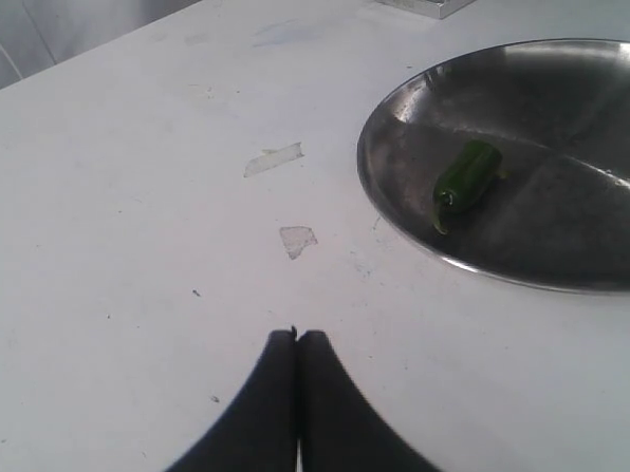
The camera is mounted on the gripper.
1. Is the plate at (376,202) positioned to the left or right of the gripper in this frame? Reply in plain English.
Right for the plate.
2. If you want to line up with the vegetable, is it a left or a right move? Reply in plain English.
I'm going with right.
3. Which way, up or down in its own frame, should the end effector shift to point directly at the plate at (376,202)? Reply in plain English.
Go down.
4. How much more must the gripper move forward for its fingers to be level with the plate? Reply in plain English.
I'd say 21.3 centimeters.
